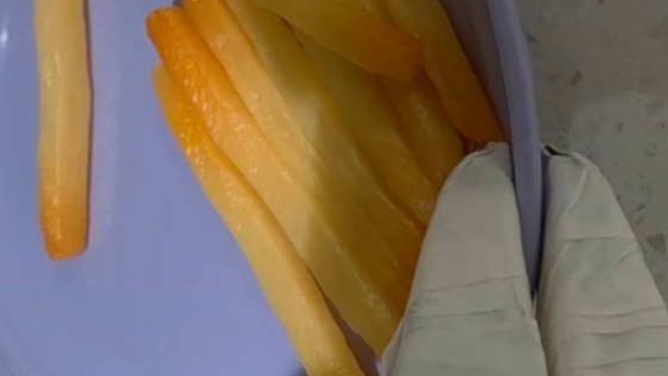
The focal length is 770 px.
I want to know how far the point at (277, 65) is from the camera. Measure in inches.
Looks like 6.2 in.
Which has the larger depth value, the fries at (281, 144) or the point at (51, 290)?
I'd go with the point at (51, 290).
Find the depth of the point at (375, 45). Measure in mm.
It's about 144 mm away.
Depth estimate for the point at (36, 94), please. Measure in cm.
Depth: 21.8 cm.
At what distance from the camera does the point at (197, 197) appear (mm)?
Roughly 195 mm.
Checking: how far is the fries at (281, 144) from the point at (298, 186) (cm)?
Roughly 0.9 cm.
